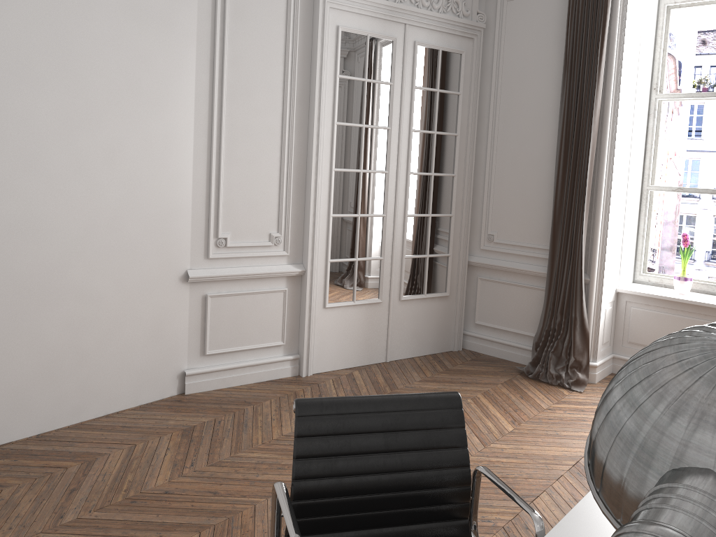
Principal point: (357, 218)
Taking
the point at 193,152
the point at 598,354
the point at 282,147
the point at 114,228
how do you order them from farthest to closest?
the point at 598,354
the point at 282,147
the point at 193,152
the point at 114,228

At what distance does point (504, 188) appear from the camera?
5.13 meters

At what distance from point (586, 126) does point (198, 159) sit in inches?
110

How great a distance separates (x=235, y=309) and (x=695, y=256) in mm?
5783

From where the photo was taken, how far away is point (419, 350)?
5094mm

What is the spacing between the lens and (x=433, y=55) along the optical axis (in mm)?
4876

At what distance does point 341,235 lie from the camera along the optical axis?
15.0 ft

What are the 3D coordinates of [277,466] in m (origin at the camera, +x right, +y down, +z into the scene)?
(-0.41, 1.26, 3.15)

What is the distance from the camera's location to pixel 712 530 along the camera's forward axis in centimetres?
34

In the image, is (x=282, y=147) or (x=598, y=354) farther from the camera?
(x=598, y=354)

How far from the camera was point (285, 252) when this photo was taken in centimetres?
437

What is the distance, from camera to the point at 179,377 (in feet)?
13.2

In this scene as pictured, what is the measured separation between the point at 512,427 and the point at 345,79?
259 cm

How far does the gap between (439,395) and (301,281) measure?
2.81m

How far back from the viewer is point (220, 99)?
3999 millimetres

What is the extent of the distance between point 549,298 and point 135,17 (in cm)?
350

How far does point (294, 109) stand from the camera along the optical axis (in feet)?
14.1

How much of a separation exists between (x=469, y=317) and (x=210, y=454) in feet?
9.17

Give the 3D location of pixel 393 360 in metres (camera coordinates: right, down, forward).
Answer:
(0.28, 1.14, 4.95)

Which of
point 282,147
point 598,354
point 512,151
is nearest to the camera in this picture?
point 282,147

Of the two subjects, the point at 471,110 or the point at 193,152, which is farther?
the point at 471,110

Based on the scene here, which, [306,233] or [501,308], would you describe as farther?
[501,308]

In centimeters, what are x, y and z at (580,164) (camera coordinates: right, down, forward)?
(166, -40, 463)
